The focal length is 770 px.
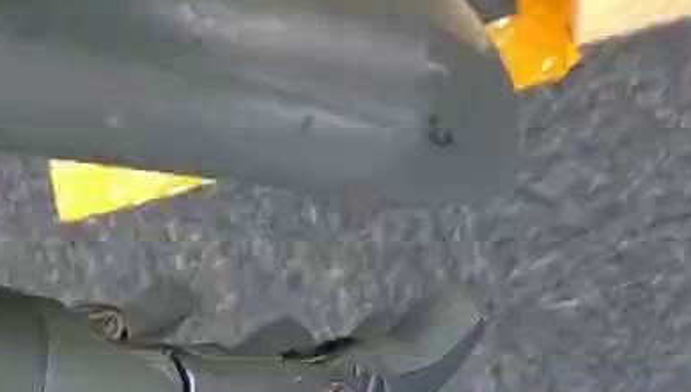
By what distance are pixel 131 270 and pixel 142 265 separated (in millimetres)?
12

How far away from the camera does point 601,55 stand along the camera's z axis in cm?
59.9

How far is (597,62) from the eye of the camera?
599 millimetres

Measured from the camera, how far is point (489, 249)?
0.612 metres

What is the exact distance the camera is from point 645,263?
1.934 feet

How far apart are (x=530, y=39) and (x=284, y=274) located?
273 mm

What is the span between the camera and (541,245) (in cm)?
60.4

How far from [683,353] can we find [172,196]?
1.396ft

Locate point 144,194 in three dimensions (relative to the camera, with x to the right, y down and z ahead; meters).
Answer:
(-0.182, -0.002, 0.680)

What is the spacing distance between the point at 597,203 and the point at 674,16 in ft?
0.475

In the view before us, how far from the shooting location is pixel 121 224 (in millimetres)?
684

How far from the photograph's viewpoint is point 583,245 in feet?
1.963

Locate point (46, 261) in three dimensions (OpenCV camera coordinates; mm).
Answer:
(-281, 62, 699)

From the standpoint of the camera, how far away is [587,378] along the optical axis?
0.594 m

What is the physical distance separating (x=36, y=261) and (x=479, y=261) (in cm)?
40.5

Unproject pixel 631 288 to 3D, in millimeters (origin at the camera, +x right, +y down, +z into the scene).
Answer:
(211, 68, 591)

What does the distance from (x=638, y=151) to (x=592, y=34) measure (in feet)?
0.307

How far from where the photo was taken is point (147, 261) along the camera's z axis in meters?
0.677
